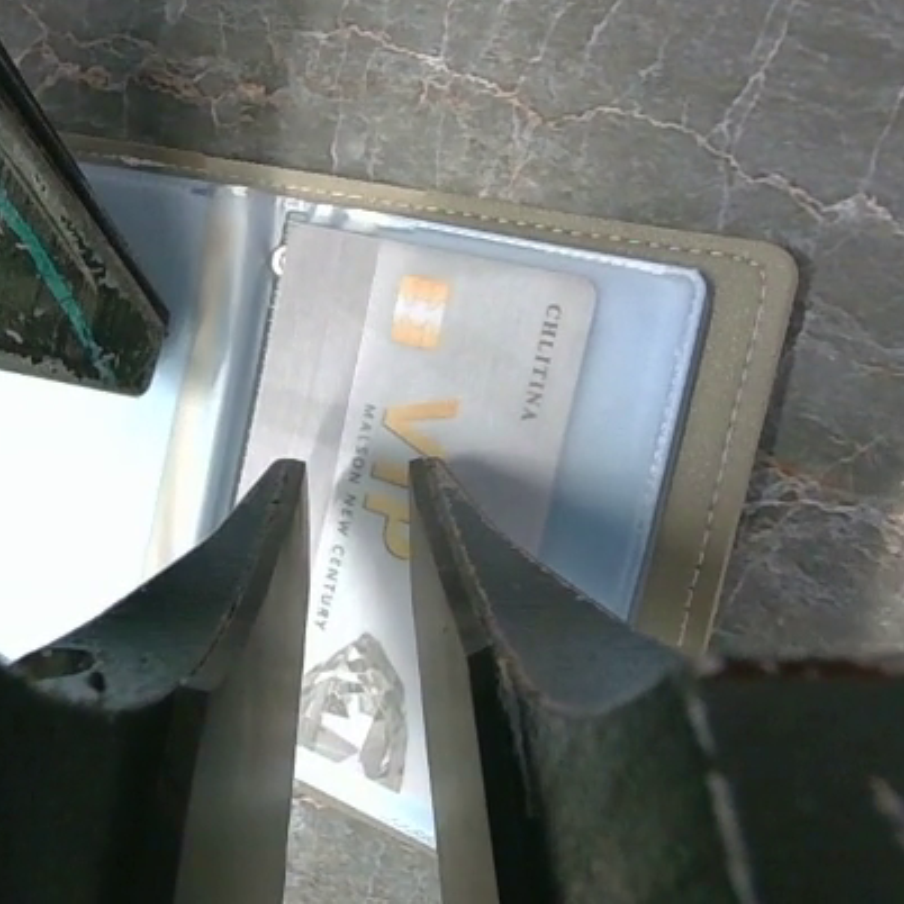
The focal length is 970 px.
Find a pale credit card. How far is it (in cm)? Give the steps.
Position in the image: (423, 336)
Endpoints: (337, 797), (444, 250)
Apparent size = √((444 − 337)² + (797 − 250)²) = 557 px
Physical size ≈ 9.1 cm
Distance = focal length × physical size / apparent size = 970 × 9.1 / 557 = 15.8 cm
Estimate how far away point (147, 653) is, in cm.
7.6
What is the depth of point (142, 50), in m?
0.184
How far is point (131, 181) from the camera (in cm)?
18.4
